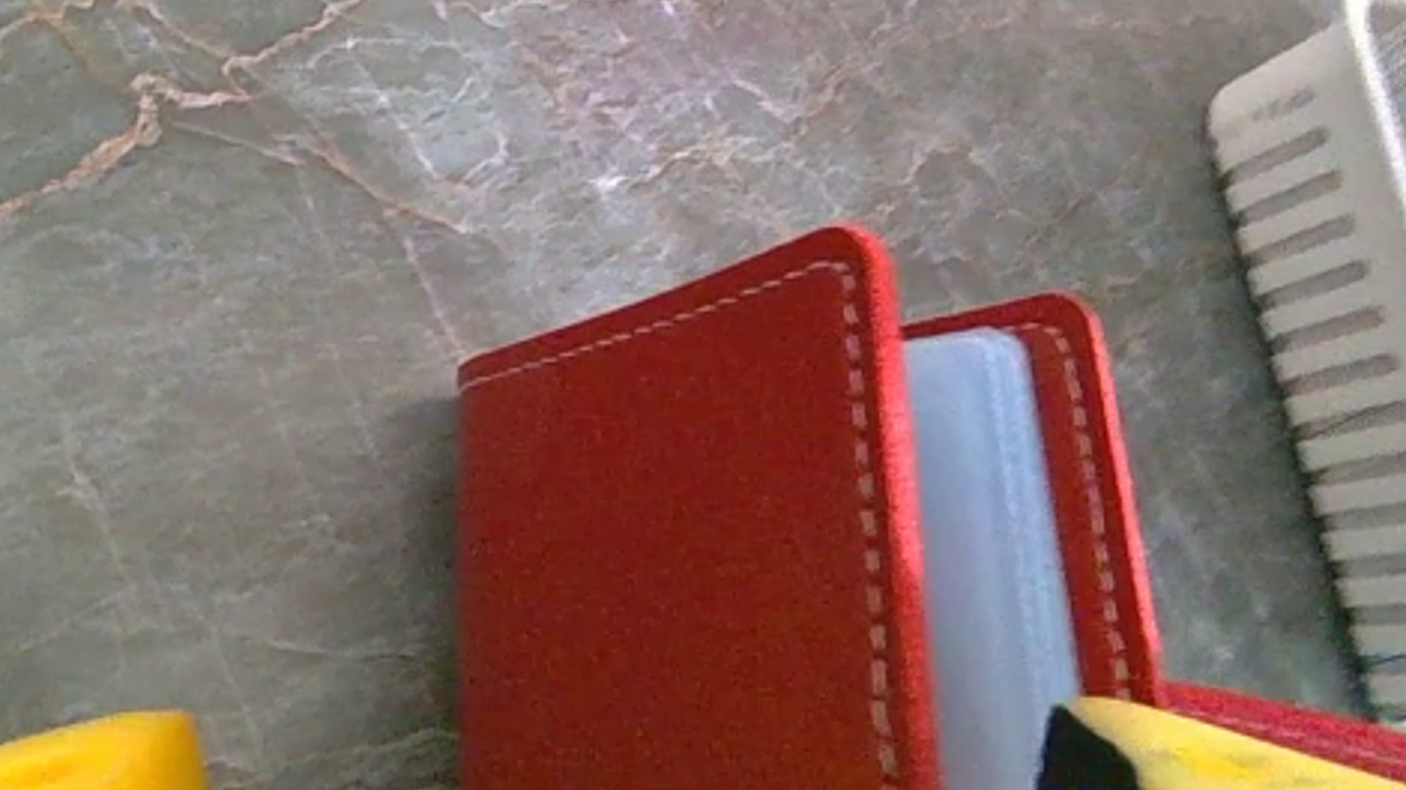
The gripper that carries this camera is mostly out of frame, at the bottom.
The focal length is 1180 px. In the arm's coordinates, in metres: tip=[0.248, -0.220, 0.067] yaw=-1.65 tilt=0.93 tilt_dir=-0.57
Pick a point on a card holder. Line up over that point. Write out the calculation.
Card holder: pixel (674, 629)
Where the gripper would land: (364, 760)
Offset right in the image ≈ 0.013 m
Offset up in the image ≈ 0.012 m
Image right, in the arm's axes = (cos(yaw), sin(yaw)) = (cos(-1.65), sin(-1.65)) = (-0.079, -0.997)
Image up, in the arm's axes = (-sin(yaw), cos(yaw)) = (0.997, -0.079)
Move = offset right · image right + offset up · image up = 0.013 · (-0.079, -0.997) + 0.012 · (0.997, -0.079) = (0.011, -0.014) m
Goal = tip + move = (0.248, -0.220) + (0.011, -0.014) = (0.259, -0.234) m
Distance to move = √(0.011² + (-0.014)²) = 0.018 m
Lined up before the move (within 0.02 m)? 0.018 < 0.02, so yes
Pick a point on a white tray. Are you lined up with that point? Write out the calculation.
White tray: pixel (1332, 360)
Where the gripper would land: (364, 760)
Offset right in the image ≈ 0.196 m
Offset up in the image ≈ 0.074 m
Image right, in the arm's axes = (cos(yaw), sin(yaw)) = (cos(-1.65), sin(-1.65)) = (-0.079, -0.997)
Image up, in the arm's axes = (-sin(yaw), cos(yaw)) = (0.997, -0.079)
Move = offset right · image right + offset up · image up = 0.196 · (-0.079, -0.997) + 0.074 · (0.997, -0.079) = (0.058, -0.201) m
Goal = tip + move = (0.248, -0.220) + (0.058, -0.201) = (0.306, -0.421) m
Distance to move = √(0.058² + (-0.201)²) = 0.209 m
Lined up (within 0.02 m)? 0.209 ≥ 0.02, so no
